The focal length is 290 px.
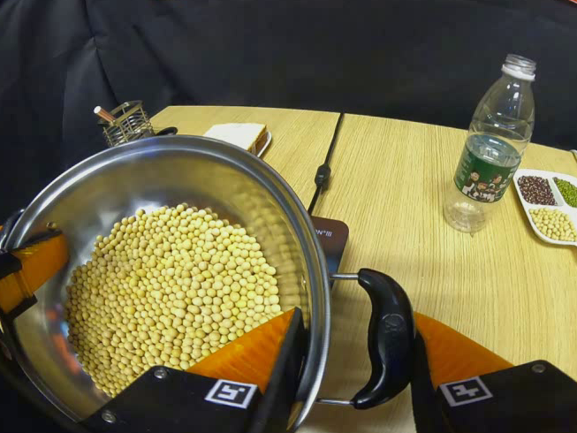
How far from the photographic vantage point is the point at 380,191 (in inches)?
14.49

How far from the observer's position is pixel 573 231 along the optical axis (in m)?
0.227

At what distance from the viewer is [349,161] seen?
42.0cm

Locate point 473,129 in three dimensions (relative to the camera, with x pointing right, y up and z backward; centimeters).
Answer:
(17.8, 9.5, -22.1)

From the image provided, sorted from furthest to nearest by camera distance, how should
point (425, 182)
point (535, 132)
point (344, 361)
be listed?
1. point (535, 132)
2. point (425, 182)
3. point (344, 361)

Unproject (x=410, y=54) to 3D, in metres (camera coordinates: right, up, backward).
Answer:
(0.230, 0.368, -0.441)

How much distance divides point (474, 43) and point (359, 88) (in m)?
0.281

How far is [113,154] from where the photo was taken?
22.0 cm

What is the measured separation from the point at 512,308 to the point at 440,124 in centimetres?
50.4

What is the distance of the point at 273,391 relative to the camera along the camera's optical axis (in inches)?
2.95

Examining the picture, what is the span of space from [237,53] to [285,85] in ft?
0.498

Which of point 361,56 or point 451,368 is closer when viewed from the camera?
point 451,368

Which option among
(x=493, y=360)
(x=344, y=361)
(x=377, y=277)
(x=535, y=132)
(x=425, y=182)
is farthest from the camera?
(x=535, y=132)

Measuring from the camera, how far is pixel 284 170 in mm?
414

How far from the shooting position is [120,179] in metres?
0.233

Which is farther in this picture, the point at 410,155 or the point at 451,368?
the point at 410,155

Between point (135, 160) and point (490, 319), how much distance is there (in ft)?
1.241

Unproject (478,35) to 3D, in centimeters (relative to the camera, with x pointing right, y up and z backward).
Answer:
(34.3, 39.1, -34.2)

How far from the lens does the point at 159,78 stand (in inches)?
26.78

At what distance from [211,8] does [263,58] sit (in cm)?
20.0

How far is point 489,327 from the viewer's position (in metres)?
0.210

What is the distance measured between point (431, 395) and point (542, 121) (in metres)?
0.689

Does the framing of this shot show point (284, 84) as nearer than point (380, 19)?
No
